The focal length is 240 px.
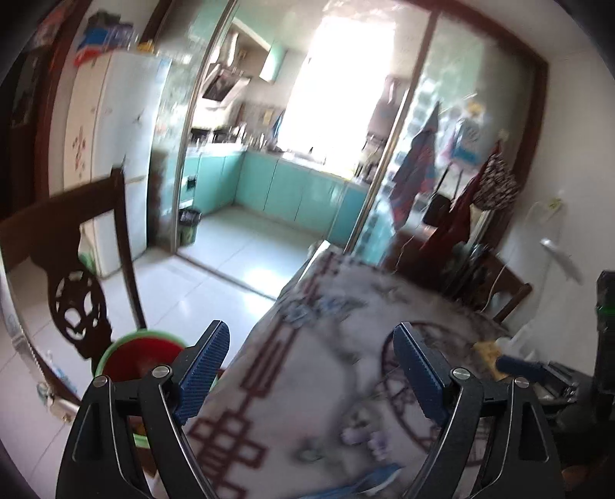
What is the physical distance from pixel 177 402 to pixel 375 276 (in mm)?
725

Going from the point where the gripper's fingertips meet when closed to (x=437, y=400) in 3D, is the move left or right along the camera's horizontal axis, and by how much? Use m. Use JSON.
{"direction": "right", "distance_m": 0.048}

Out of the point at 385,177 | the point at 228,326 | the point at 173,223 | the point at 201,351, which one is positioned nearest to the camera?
the point at 201,351

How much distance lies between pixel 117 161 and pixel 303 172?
196.7 centimetres

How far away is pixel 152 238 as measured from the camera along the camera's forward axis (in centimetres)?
167.9

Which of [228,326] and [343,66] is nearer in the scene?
[228,326]

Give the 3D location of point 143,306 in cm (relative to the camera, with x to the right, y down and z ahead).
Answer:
(-100.1, 28.6, 116.8)

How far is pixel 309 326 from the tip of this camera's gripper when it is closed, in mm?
348

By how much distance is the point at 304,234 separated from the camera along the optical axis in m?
2.794

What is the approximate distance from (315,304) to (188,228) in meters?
1.641

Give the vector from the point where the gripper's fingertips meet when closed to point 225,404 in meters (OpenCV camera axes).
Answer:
(-0.115, 0.167, 0.140)

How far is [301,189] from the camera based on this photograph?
2.660 metres

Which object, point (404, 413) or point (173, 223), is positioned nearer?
point (404, 413)

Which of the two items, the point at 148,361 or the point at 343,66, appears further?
the point at 343,66

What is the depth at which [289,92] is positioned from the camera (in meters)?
2.649

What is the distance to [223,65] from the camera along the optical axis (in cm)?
163.5

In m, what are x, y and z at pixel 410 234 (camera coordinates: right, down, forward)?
(0.565, -0.135, 1.224)

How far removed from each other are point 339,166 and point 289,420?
9.888 ft

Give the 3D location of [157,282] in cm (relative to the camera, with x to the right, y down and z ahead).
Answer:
(-102.4, 16.1, 137.5)

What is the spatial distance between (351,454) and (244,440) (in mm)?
151

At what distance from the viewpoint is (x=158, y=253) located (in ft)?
5.358

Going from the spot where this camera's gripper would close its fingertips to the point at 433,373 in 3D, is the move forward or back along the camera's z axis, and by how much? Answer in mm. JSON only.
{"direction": "back", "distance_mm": 55}

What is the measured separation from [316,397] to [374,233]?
3.572ft

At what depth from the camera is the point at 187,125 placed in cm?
123.6

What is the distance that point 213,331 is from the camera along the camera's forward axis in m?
0.100

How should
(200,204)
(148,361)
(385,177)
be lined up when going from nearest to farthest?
(148,361)
(385,177)
(200,204)

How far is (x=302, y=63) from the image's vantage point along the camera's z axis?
2.435 metres
